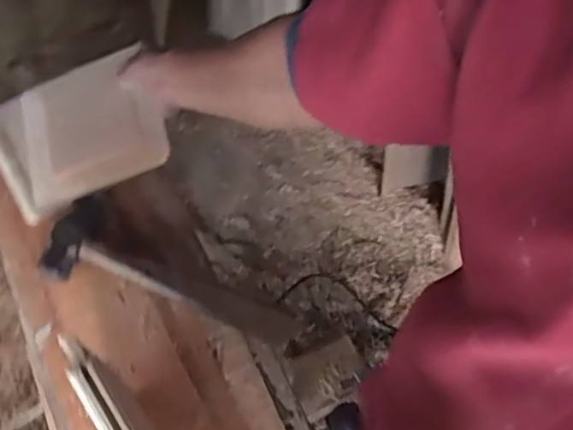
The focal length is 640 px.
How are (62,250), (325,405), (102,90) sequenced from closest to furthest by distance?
(62,250) → (102,90) → (325,405)

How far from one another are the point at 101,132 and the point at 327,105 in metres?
0.397

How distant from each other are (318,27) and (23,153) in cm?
50.7

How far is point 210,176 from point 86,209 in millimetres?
721

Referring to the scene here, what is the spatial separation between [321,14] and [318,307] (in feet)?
3.427

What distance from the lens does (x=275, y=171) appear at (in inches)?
59.73

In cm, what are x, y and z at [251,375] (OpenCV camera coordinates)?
(-4.1, 19.0, 74.2)

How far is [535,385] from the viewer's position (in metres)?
0.304

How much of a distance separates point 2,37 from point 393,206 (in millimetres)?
1145

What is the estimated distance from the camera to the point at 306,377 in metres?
1.228

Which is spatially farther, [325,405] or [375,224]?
[375,224]

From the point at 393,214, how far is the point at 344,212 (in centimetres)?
11.4

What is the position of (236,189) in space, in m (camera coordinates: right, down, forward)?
(-0.118, -0.059, 1.492)

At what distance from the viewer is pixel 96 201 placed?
772 millimetres

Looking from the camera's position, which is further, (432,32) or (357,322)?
(357,322)

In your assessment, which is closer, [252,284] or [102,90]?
[102,90]

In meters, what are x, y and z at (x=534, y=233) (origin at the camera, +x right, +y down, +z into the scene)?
(0.106, 0.008, 0.282)

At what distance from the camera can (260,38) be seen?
21.60 inches

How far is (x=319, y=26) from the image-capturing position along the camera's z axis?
44.3 centimetres

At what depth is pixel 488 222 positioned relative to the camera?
34.1 centimetres

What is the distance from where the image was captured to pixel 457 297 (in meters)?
0.471

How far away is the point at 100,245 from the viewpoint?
2.377 ft

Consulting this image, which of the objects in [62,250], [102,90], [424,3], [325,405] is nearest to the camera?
[424,3]
